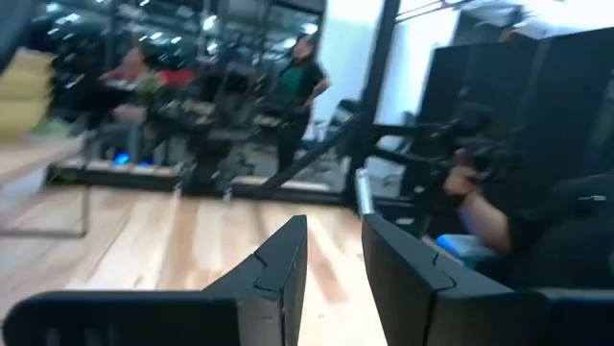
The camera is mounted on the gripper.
Query: Of the two, the spot at (339, 308) and the spot at (348, 276), which one is farther back?
Result: The spot at (348, 276), it's more distant.
Query: Find the difference in distance from the camera, the spot at (315, 239) versus the spot at (64, 145). A rough figure will do.
Result: Around 228 mm, I think.
Query: Say which is nearer to the lens: the wooden bench at (145, 231) or the spot at (346, 24).
Result: The wooden bench at (145, 231), by the look of it.
Query: Camera-to-spot at (295, 330) range? A rough figure will do.
Result: Looks like 78 mm.
